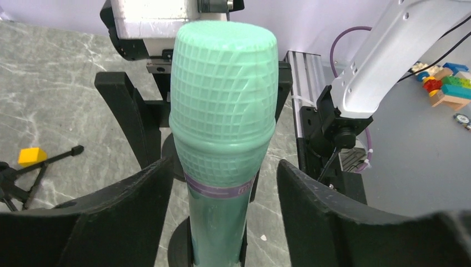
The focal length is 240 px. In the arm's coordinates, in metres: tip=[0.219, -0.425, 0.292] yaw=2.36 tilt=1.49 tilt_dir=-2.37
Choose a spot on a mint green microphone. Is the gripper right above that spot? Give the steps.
Mint green microphone: at (224, 60)
Going straight down, the gripper lands at: (225, 163)
Error right in the picture ≈ -0.009 m
Error up in the picture ≈ -0.010 m, ignoring height (the point only appears above the landing spot because of the viewpoint)
Picture right, in the arm's axes = (cos(yaw), sin(yaw)) = (cos(2.36), sin(2.36)) = (-0.710, 0.704)
Picture up, in the arm's axes = (-sin(yaw), cos(yaw)) = (-0.704, -0.710)
Move = error right · picture right + error up · picture up = -0.009 · (-0.710, 0.704) + (-0.010) · (-0.704, -0.710) = (0.013, 0.001) m
New position = tip + move = (0.219, -0.425) + (0.013, 0.001) = (0.232, -0.424) m
Length of the move = √(0.013² + 0.001²) = 0.013 m
Lined up (within 0.02 m)? 0.013 < 0.02, so yes
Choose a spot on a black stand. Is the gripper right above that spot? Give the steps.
Black stand: at (15, 194)
Going straight down, the gripper lands at: (225, 163)
Error right in the picture ≈ -0.269 m
Error up in the picture ≈ 0.044 m, ignoring height (the point only appears below the landing spot because of the viewpoint)
Picture right, in the arm's axes = (cos(yaw), sin(yaw)) = (cos(2.36), sin(2.36)) = (-0.710, 0.704)
Picture up, in the arm's axes = (-sin(yaw), cos(yaw)) = (-0.704, -0.710)
Move = error right · picture right + error up · picture up = -0.269 · (-0.710, 0.704) + 0.044 · (-0.704, -0.710) = (0.160, -0.221) m
New position = tip + move = (0.219, -0.425) + (0.160, -0.221) = (0.379, -0.646) m
Length of the move = √(0.160² + (-0.221)²) = 0.273 m
Lined up (within 0.02 m)? 0.273 ≥ 0.02, so no
